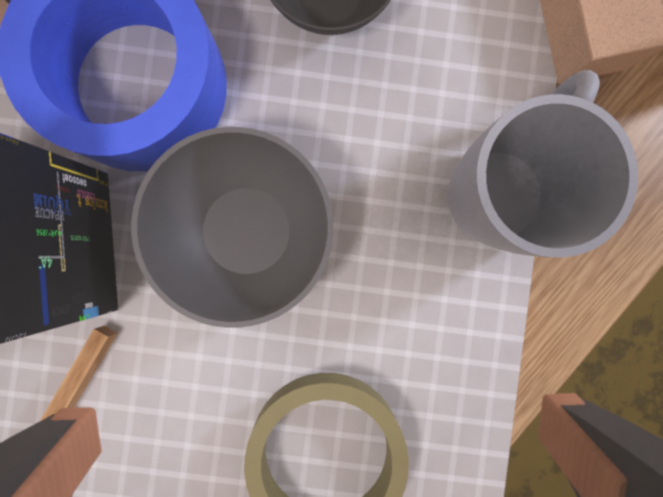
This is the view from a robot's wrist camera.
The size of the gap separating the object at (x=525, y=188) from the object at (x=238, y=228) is 7 cm.
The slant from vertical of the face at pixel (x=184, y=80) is 90 deg.
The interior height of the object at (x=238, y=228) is 4 cm.
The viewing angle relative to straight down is 2 deg.
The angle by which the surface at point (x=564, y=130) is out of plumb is 4 deg.
